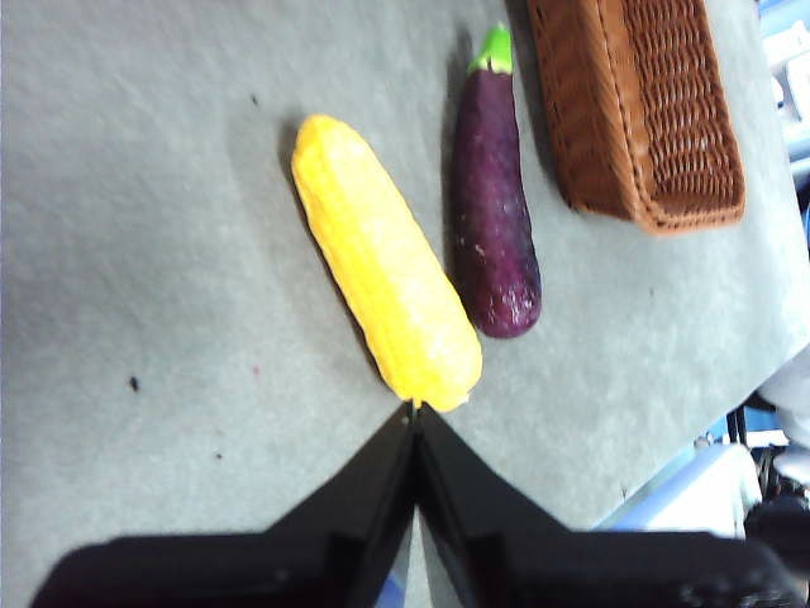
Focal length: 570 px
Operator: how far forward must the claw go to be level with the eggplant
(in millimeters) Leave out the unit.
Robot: 170
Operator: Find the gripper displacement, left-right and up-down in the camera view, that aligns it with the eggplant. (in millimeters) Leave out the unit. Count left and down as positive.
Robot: [-40, -18]
